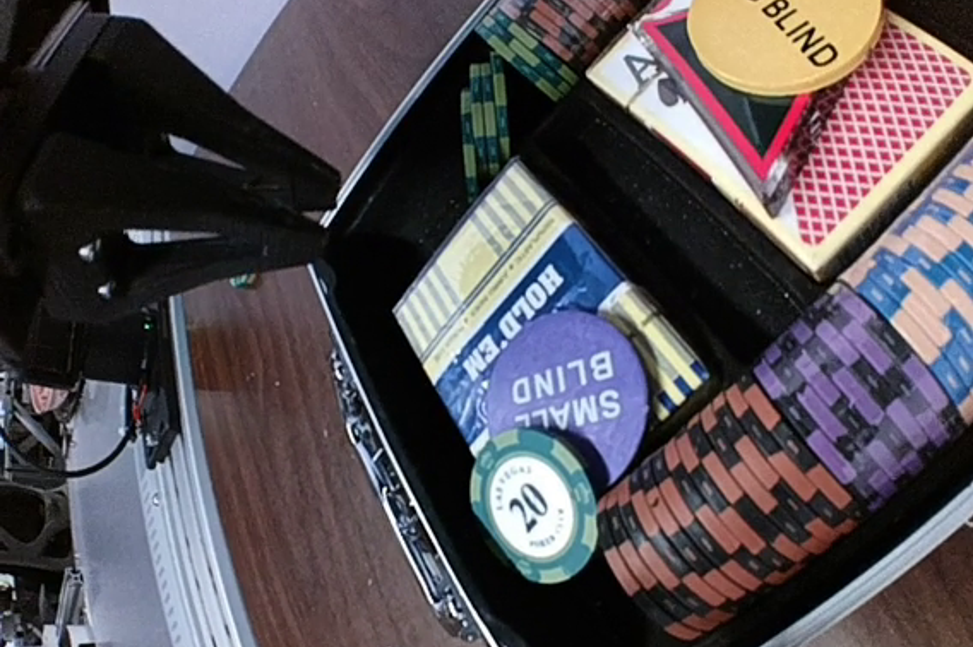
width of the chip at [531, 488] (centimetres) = 3.9
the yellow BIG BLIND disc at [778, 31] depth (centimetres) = 10.7
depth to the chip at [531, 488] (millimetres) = 138
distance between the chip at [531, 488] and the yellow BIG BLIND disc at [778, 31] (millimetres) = 122
